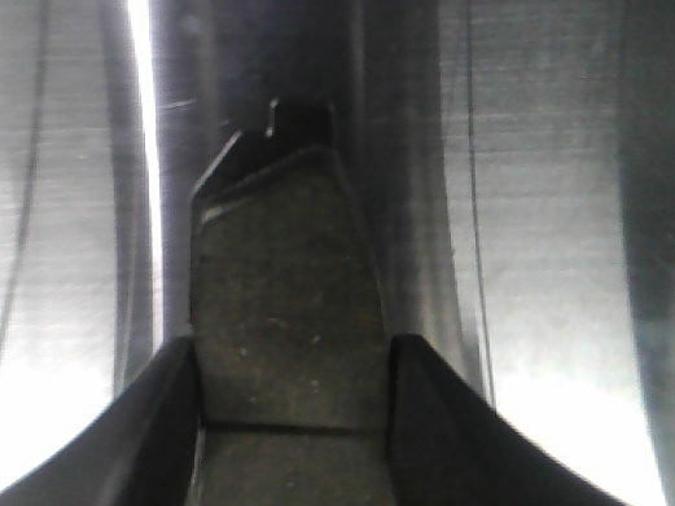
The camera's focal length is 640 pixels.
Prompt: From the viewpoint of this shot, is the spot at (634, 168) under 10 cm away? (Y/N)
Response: N

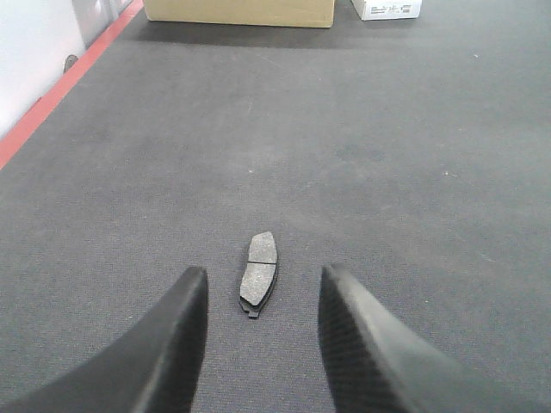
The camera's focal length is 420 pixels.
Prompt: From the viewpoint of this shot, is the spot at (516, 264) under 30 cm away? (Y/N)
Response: N

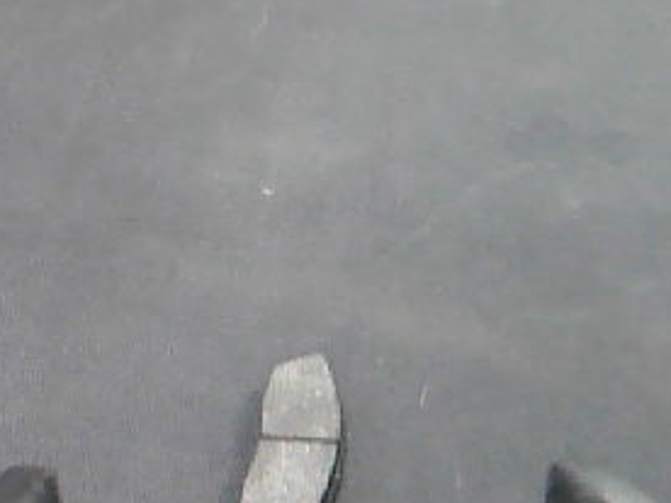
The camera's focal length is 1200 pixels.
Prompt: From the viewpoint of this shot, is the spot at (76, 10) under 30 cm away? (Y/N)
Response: N

